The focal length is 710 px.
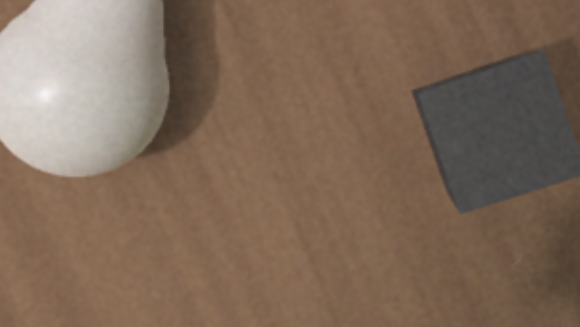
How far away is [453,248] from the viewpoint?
0.204 meters

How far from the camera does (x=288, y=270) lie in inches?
8.30

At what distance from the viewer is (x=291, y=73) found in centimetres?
20.3

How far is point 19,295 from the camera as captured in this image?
0.727 ft

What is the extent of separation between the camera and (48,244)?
219mm

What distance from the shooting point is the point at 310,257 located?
21.0cm

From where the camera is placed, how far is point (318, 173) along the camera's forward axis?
206mm
